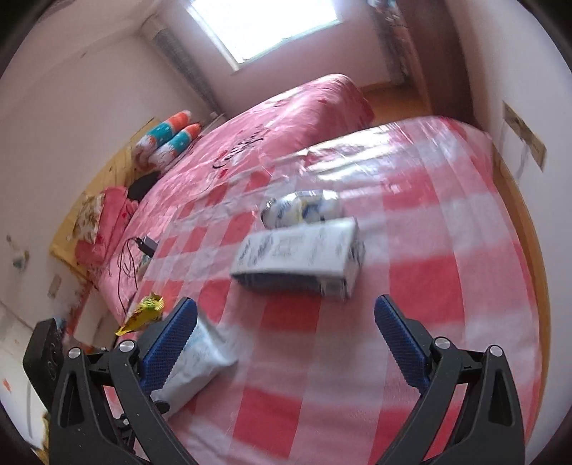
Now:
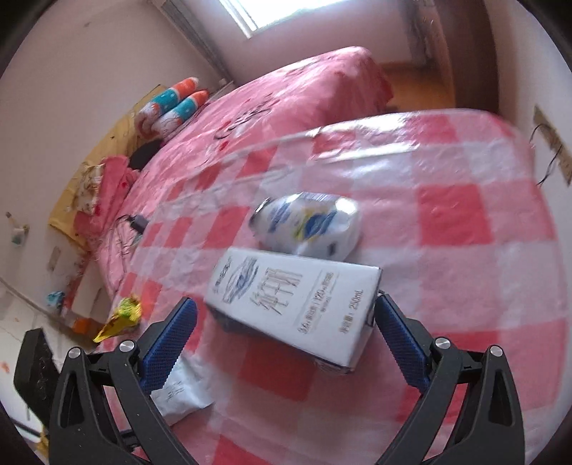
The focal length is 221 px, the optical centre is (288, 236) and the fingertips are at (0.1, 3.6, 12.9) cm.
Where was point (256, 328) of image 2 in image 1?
[277, 271]
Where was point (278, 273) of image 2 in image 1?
[287, 237]
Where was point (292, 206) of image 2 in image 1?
[292, 201]
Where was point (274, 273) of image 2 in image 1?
[285, 238]
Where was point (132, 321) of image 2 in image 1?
[157, 312]
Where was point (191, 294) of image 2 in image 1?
[214, 279]
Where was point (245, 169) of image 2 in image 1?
[250, 185]
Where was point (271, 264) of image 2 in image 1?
[282, 234]
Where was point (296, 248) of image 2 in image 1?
[298, 225]
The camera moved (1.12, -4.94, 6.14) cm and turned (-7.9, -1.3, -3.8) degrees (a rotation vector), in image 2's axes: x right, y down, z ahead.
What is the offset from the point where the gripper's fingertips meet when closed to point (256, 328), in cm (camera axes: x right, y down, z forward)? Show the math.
In image 1: (277, 271)
Lens distortion: small
Without the rotation = (277, 271) rotated by (7.9, 1.3, 3.8) degrees = (281, 240)
Disparity in y = 240 − 328 = -88 px
Pixels from centre = 240 − 236 = 4 px
Depth = (focal length × move down − pixels from centre × move ahead) ÷ disparity = (221 × (-4.94) − 4 × 6.14) ÷ (-88) = (-1091.74 − 24.56) ÷ (-88) = -1116.3 ÷ (-88) = 12.7 cm
Right of the camera ≈ -1.9 cm
Down from the camera ≈ 5.6 cm
From the fingertips = (right, down, depth) − fingertips = (-1.9, 5.6, 12.7) − (0.1, 3.6, 12.9) = (-2.0, 2.0, -0.2) cm
Is that point where the fingertips would close? no
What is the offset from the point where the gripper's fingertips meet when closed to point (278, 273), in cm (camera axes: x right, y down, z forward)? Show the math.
In image 1: (287, 237)
Lens distortion: small
Without the rotation = (287, 237) rotated by (7.9, 1.3, 3.8) degrees = (293, 206)
Disparity in y = 206 − 273 = -67 px
Pixels from centre = 206 − 236 = -30 px
Depth = (focal length × move down − pixels from centre × move ahead) ÷ disparity = (221 × (-4.94) − (-30) × 6.14) ÷ (-67) = (-1091.74 − (-184.2)) ÷ (-67) = -907.54 ÷ (-67) = 13.5 cm
Right of the camera = (x − centre x) × depth ÷ focal length = (278 − 288) × 13.5 ÷ 221 = -0.6 cm
Down from the camera = (y − centre y) × depth ÷ focal length = (273 − 236) × 13.5 ÷ 221 = 2.3 cm
From the fingertips = (right, down, depth) − fingertips = (-0.6, 2.3, 13.5) − (0.1, 3.6, 12.9) = (-0.7, -1.3, 0.6) cm
Is that point where the fingertips would close? maybe
